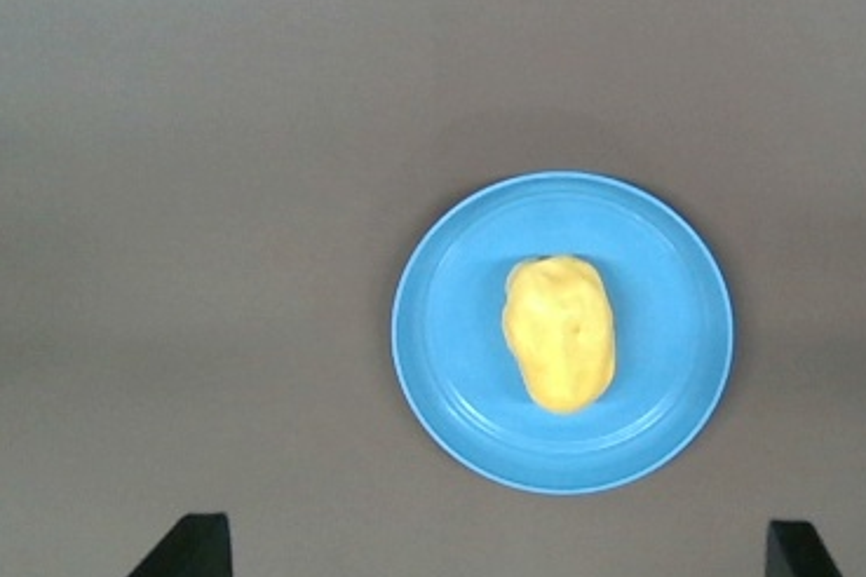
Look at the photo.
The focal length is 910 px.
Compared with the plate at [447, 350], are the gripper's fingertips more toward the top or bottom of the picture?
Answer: bottom
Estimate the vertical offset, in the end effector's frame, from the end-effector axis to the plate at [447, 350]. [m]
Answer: 0.068 down
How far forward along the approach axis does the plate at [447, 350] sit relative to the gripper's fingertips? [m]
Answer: 0.377
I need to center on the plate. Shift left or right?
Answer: left
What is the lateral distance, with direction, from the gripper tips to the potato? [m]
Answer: 0.011 right
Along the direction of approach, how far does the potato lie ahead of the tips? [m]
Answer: 0.326
